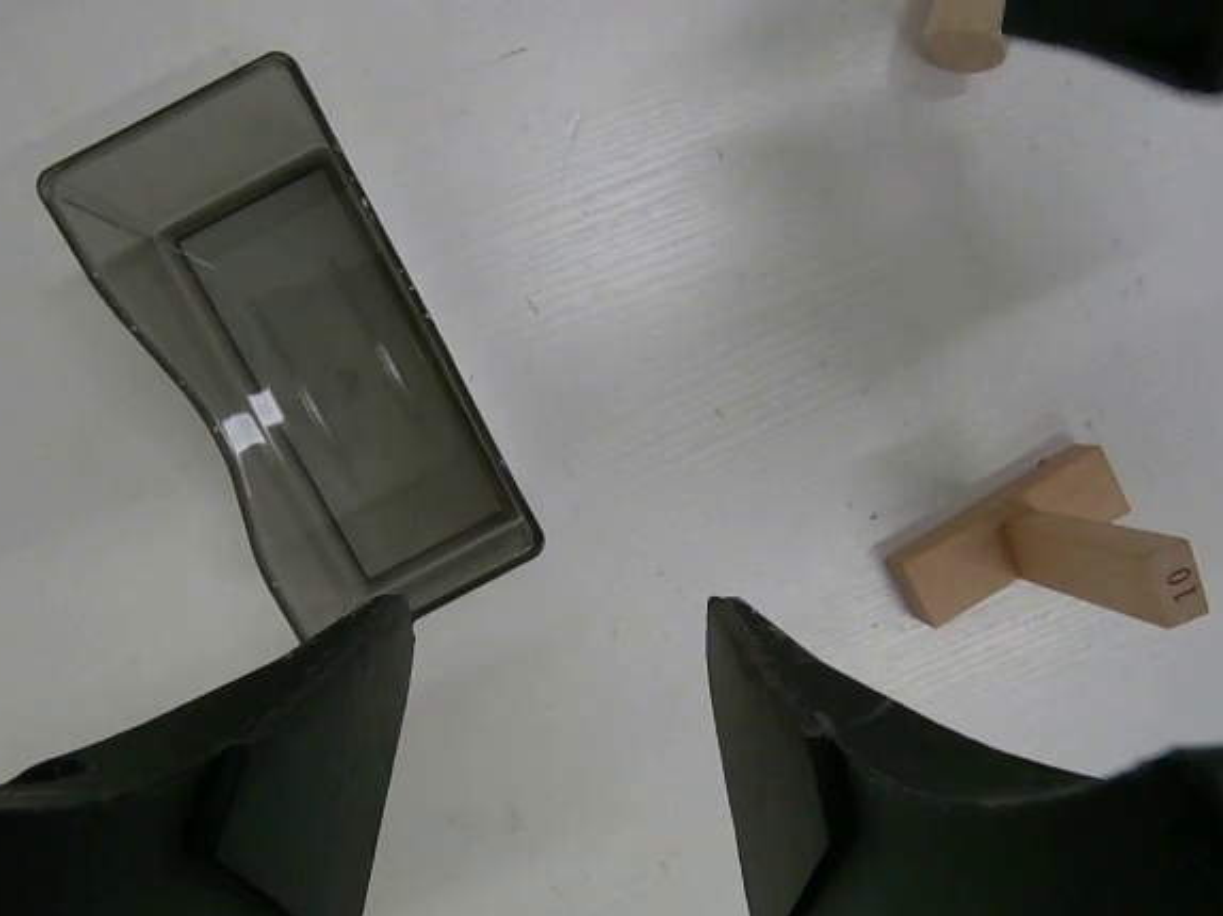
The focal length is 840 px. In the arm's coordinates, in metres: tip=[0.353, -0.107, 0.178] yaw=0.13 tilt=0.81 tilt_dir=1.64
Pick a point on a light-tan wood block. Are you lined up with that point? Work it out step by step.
Light-tan wood block: pixel (1136, 574)
Spot straight below the gripper: (540, 529)
Error right in the image ≈ 0.177 m
Error up in the image ≈ -0.009 m
Image right, in the arm's axes = (cos(yaw), sin(yaw)) = (cos(0.13), sin(0.13)) = (0.992, 0.130)
Image up, in the arm's axes = (-sin(yaw), cos(yaw)) = (-0.130, 0.992)
Move = error right × image right + error up × image up = 0.177 × (0.992, 0.130) + (-0.009) × (-0.130, 0.992) = (0.177, 0.014) m
Goal = tip + move = (0.353, -0.107) + (0.177, 0.014) = (0.530, -0.093) m
Length of the move = √(0.177² + 0.014²) = 0.178 m
Lined up (within 0.02 m)? 0.178 ≥ 0.02, so no
